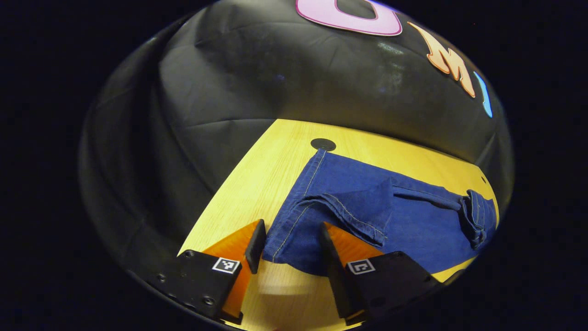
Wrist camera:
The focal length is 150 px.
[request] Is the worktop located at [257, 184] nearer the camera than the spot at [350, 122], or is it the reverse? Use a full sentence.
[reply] Measured from the camera, the closer of the worktop located at [257, 184] and the spot at [350, 122] is the worktop located at [257, 184].
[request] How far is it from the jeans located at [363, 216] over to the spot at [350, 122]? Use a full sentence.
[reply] The Euclidean distance from the jeans located at [363, 216] to the spot at [350, 122] measures 32.2 cm.
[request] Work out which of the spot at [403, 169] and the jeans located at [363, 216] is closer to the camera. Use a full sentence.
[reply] Of the spot at [403, 169] and the jeans located at [363, 216], the lower depth value goes to the jeans located at [363, 216].
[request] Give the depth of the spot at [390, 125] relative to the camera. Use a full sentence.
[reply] The estimated depth of the spot at [390, 125] from the camera is 34.7 cm.
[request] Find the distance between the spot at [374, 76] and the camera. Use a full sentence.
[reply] The depth of the spot at [374, 76] is 25.7 cm.
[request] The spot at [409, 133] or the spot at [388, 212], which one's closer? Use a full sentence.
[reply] Looking at the spot at [388, 212] and the spot at [409, 133], what sits nearer the lens is the spot at [388, 212].
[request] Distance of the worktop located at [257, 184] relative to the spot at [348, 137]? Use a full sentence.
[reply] Measured point to point, the spot at [348, 137] and the worktop located at [257, 184] are 26.9 cm apart.
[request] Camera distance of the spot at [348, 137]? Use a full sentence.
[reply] The z-distance from the camera to the spot at [348, 137] is 35.0 cm.
